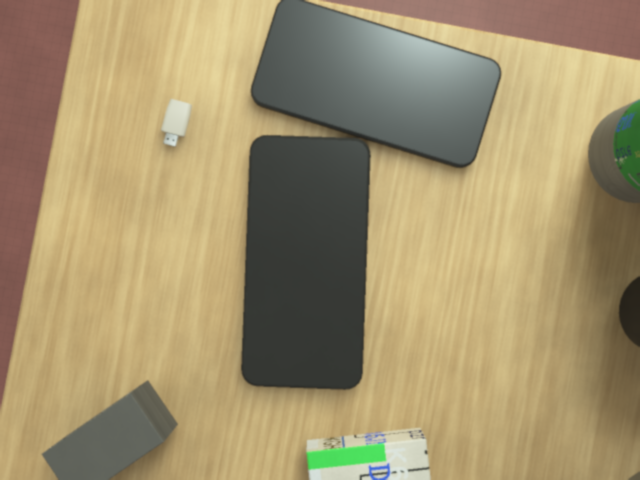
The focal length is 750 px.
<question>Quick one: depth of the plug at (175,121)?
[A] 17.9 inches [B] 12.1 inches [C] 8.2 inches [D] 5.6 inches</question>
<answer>A</answer>
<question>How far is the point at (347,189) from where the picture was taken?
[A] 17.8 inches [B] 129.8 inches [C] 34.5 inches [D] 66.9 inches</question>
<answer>A</answer>
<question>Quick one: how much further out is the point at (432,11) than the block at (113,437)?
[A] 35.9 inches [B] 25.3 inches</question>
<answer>A</answer>
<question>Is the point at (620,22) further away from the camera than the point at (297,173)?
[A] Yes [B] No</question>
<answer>A</answer>
